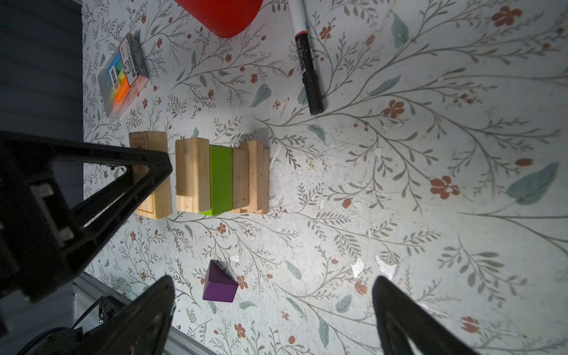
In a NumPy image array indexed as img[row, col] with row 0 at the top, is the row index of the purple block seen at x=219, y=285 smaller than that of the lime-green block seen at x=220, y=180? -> No
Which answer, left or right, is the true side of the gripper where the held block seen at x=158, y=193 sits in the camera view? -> Left
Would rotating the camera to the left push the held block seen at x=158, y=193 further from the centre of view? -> No
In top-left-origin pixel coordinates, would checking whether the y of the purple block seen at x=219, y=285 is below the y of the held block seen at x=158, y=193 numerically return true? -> No
